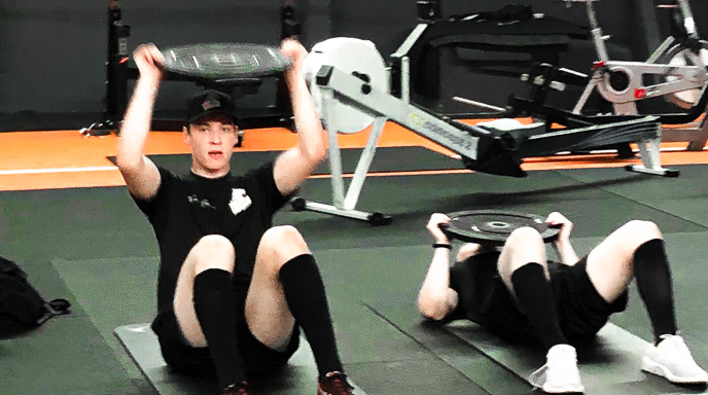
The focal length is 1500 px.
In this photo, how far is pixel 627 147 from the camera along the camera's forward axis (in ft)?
28.5

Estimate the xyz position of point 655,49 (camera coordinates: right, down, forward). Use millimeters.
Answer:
(2191, -1075, 10919)

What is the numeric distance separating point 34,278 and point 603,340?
2186 mm

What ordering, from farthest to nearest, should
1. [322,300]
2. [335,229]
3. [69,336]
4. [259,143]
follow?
[259,143]
[335,229]
[69,336]
[322,300]

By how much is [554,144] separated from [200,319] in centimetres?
432

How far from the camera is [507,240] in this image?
4.37m

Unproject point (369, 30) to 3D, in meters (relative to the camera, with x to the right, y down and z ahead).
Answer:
(0.12, -1.21, 10.86)

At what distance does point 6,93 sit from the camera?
10211 mm

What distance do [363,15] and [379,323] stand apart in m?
6.09

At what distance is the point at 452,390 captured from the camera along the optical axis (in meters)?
4.22

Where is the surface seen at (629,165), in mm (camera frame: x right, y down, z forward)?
(1562, -184, 8508)

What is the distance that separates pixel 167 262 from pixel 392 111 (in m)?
3.21

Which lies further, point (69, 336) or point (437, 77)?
point (437, 77)

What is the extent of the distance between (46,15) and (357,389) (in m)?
6.61

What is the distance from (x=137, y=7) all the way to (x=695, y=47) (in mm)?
3762

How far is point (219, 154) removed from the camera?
3.94 meters

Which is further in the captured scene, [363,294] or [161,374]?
[363,294]

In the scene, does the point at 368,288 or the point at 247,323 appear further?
the point at 368,288

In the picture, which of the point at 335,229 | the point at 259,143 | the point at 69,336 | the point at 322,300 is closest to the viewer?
the point at 322,300

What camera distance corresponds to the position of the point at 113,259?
19.5ft

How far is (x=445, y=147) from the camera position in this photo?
737 centimetres

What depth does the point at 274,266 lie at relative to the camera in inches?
150

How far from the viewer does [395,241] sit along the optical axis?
21.0 ft
